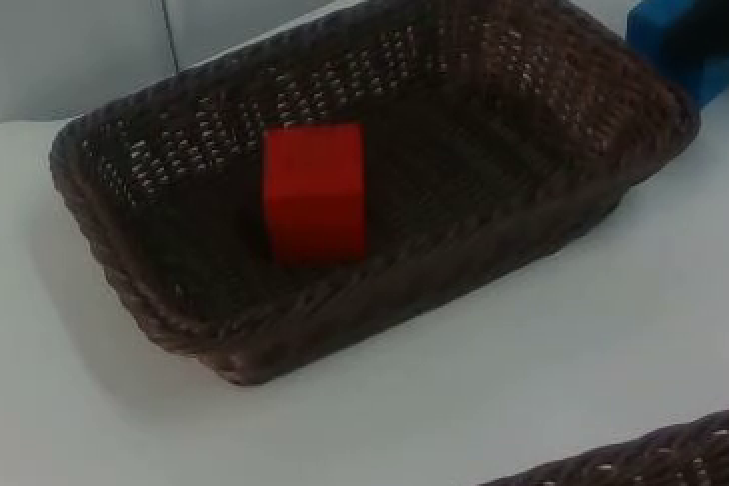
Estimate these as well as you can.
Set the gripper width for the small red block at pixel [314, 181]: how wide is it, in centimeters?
4.8 cm
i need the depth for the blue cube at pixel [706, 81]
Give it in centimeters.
68.2 cm
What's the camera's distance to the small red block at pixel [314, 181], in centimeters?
59.9 cm
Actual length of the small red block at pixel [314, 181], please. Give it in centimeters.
7.0 cm
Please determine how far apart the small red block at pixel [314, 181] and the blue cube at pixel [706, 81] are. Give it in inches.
9.7 in
